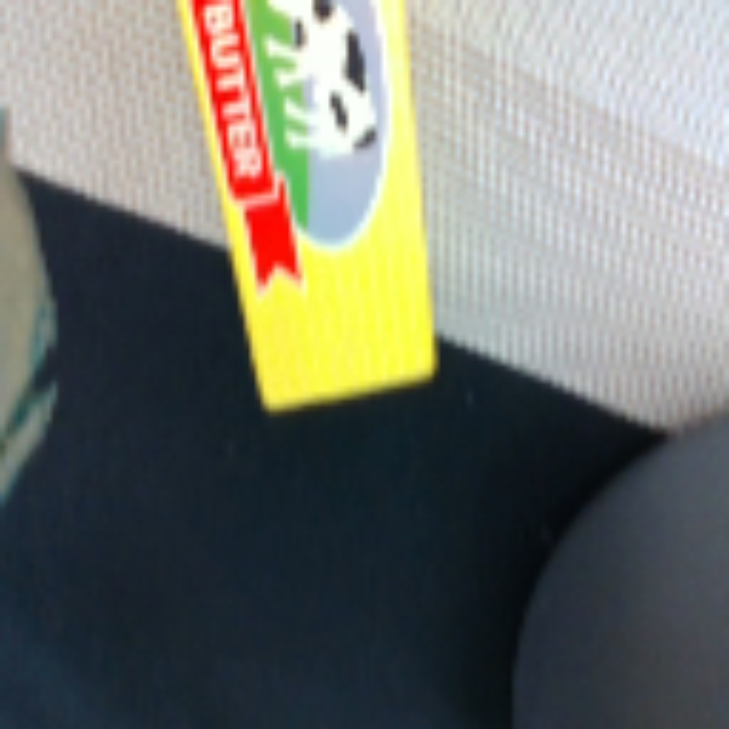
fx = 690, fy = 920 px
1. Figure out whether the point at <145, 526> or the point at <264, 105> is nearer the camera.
the point at <264, 105>
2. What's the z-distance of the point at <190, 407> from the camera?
144 mm
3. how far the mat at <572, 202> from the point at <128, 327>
87 mm
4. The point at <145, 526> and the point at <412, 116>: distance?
89 mm
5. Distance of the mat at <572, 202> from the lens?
128 mm
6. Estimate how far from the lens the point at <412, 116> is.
113 mm
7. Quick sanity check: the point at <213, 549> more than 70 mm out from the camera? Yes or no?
yes
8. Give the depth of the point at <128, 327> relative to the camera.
138 mm
